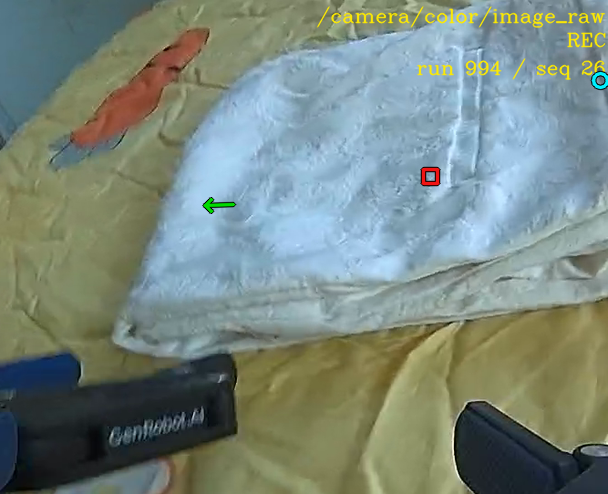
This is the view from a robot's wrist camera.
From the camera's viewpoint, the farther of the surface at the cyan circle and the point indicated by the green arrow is the point indicated by the green arrow.
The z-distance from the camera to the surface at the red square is 31.1cm.
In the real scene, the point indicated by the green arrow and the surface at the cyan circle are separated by 21.3cm, point to point.
